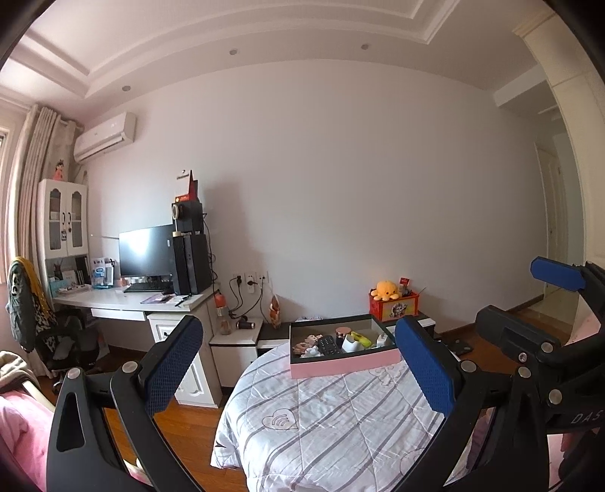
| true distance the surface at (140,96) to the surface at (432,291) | 3.24m |
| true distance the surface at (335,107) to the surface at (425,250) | 1.33m |
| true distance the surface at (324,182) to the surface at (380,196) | 0.43m |
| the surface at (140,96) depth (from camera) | 1.54m |
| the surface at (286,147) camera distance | 1.59m |
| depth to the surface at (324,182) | 1.61m |
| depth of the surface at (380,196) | 1.62m |
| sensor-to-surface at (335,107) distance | 1.58m |
